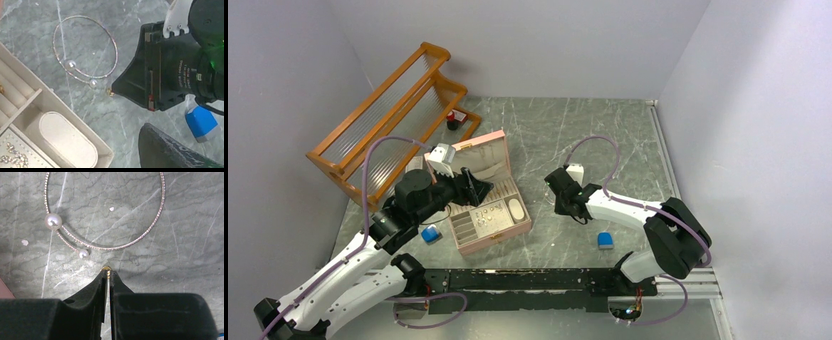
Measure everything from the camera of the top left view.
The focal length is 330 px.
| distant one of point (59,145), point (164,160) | point (59,145) |
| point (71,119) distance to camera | 329mm |
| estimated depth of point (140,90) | 410mm |
